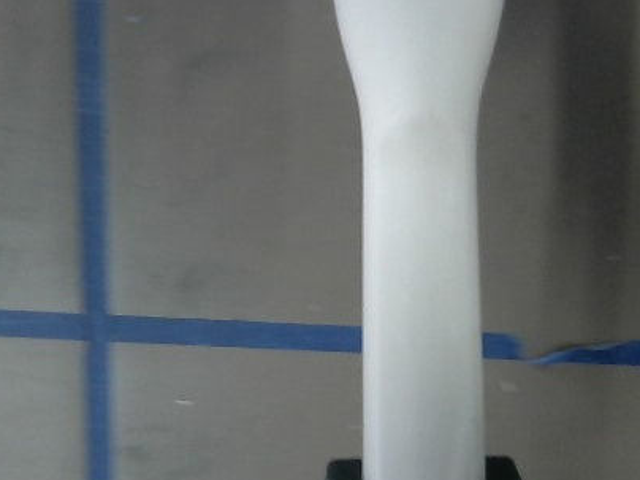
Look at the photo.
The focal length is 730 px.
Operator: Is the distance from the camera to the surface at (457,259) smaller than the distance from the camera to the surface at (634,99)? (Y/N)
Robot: Y
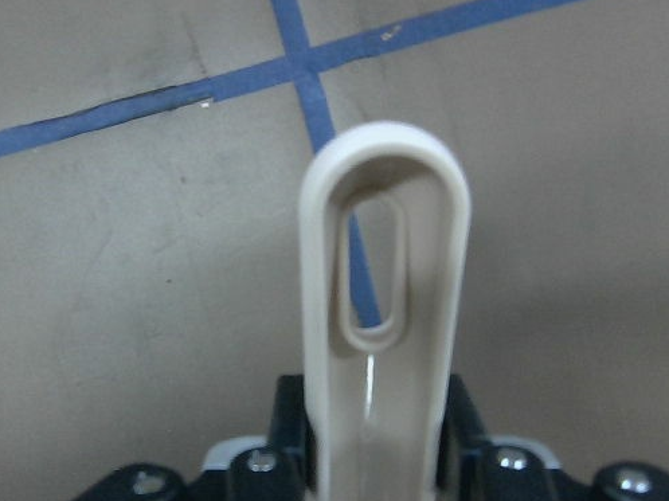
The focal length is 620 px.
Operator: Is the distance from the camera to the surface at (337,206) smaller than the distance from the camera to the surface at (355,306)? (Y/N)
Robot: Y
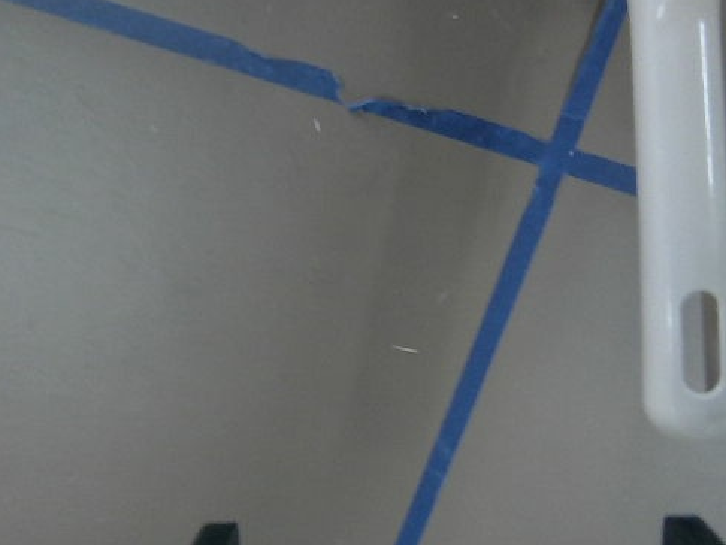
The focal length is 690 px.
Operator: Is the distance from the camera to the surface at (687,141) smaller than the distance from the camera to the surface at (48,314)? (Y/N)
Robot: Y
